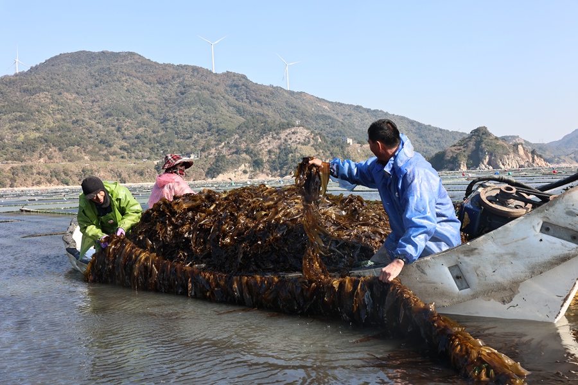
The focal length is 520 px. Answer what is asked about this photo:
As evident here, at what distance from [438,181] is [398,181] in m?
0.38

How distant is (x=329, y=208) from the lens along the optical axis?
6.90m

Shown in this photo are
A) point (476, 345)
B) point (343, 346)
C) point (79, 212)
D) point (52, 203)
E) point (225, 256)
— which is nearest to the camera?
point (476, 345)

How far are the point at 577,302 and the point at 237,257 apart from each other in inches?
150

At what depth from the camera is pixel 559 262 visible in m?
4.20

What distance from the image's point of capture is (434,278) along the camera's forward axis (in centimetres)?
461

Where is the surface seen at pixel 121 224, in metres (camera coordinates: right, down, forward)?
(-2.52, 0.48, 7.85)

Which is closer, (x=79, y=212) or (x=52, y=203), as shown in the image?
(x=79, y=212)

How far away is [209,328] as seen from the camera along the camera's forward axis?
5375mm

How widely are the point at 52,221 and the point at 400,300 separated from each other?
19348mm

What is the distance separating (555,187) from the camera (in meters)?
5.38

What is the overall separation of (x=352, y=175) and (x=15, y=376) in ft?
11.6

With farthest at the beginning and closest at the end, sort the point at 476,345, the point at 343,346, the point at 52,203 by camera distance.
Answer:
1. the point at 52,203
2. the point at 343,346
3. the point at 476,345

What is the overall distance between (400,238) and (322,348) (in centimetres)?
119

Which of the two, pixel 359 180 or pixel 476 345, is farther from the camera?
pixel 359 180

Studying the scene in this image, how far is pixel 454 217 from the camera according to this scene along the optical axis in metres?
4.76

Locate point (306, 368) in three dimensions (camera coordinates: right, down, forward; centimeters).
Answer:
(14, 141, 416)

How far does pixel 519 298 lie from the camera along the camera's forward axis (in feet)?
15.0

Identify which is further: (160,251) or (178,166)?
(178,166)

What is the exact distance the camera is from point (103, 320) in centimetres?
597

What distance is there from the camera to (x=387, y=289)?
4582 millimetres

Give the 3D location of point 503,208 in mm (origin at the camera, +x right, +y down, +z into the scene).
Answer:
(2069, 152, 5031)

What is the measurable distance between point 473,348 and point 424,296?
994mm
